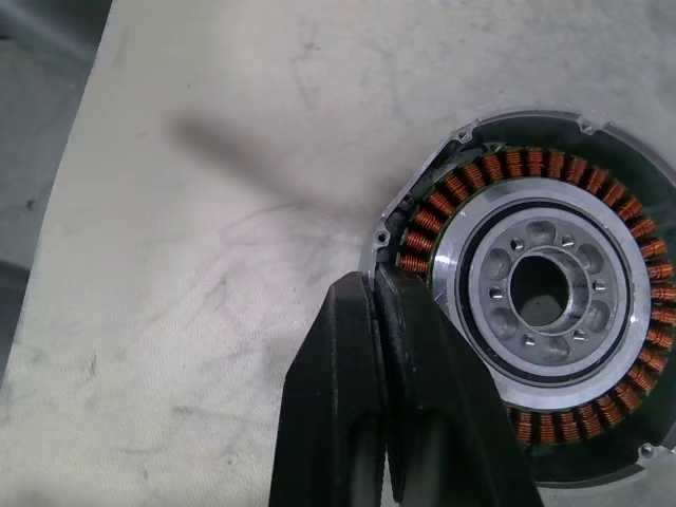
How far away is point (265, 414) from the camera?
4.68 inches

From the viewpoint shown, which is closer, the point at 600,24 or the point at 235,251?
the point at 235,251

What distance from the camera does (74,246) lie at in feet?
0.387

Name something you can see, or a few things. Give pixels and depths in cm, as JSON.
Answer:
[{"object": "squat silver-grey round motor housing", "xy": [549, 290], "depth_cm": 11.0}]

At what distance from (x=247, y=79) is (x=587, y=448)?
0.455 ft

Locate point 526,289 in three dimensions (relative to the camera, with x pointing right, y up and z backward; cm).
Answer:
(5.2, -1.0, -11.0)

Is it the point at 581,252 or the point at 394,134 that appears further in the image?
the point at 394,134

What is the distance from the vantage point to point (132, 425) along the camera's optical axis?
114 millimetres

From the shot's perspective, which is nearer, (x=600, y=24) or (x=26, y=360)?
(x=26, y=360)

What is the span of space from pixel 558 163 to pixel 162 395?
0.124 meters

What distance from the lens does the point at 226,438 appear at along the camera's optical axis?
117 mm

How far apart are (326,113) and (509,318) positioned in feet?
0.264

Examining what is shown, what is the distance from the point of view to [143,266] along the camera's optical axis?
4.71 inches

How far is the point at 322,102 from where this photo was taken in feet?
0.433

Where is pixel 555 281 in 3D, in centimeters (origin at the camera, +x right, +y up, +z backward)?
(5.9, -0.7, -11.0)

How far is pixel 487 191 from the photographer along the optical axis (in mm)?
106

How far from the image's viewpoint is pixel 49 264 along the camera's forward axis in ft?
0.385

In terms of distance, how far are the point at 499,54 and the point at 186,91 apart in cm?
10.4
